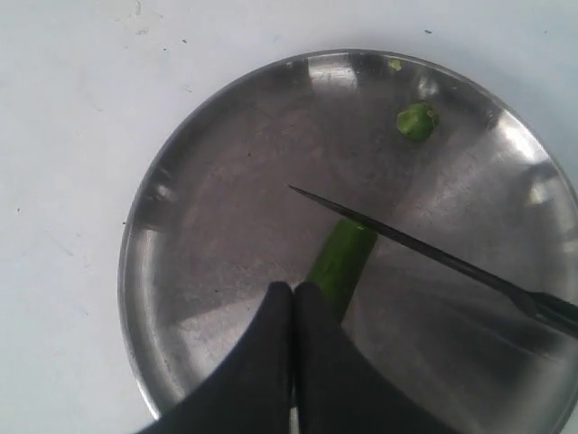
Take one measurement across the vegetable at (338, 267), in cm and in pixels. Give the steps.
Physical size ≈ 2.6 cm
Edges: (316, 258), (359, 276)
Apparent size = √((359 - 316)² + (276 - 258)²) = 47 px
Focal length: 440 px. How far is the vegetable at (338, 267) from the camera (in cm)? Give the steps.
Distance = focal length · physical size / apparent size = 440 · 2.6 / 47 = 24.3 cm
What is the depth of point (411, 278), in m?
0.25
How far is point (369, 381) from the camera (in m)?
0.07
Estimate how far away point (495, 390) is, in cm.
23.7
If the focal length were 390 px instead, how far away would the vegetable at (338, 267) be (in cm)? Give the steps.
Distance = focal length · physical size / apparent size = 390 · 2.6 / 47 = 21.6 cm
